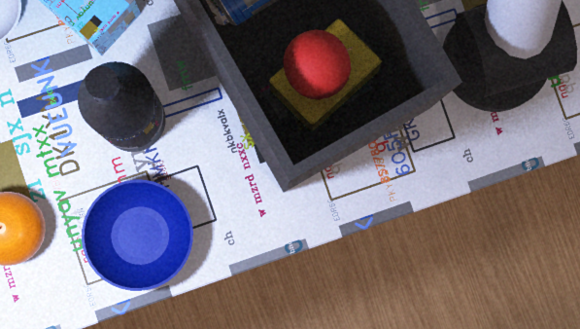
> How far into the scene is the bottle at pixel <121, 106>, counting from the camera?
I'd estimate 1.18 m.
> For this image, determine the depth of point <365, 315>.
It's roughly 2.10 m from the lens.
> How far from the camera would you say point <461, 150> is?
1.42 m.
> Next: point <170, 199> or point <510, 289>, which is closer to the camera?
The nearer one is point <170, 199>.
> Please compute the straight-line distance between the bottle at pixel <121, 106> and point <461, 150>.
It comes to 0.44 m.
